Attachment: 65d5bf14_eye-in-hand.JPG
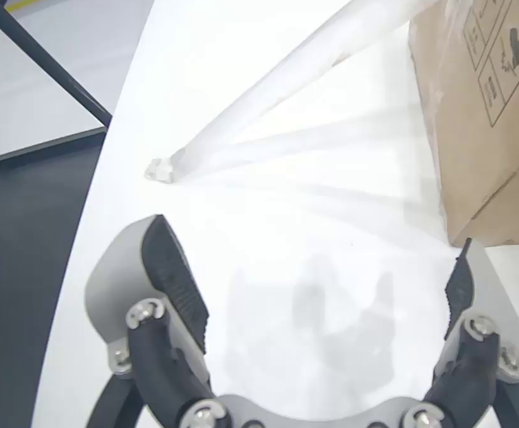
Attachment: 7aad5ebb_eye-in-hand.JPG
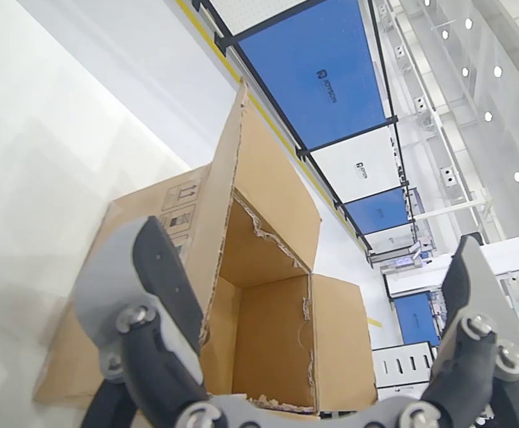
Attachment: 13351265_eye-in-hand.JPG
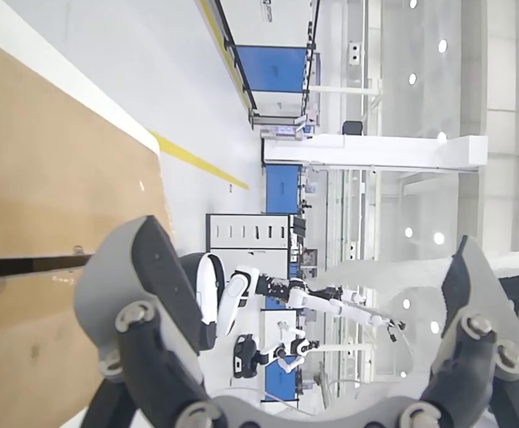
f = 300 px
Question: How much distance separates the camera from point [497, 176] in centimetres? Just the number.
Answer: 458.8

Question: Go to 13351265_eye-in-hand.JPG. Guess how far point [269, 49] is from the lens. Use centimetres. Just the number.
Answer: 382.2

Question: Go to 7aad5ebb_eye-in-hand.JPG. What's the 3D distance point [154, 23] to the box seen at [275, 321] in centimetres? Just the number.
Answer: 178.0

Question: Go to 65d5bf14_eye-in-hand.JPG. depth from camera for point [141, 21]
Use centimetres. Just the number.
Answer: 160.7

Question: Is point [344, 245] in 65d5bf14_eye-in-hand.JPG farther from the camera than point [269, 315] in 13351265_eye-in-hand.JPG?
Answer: No.

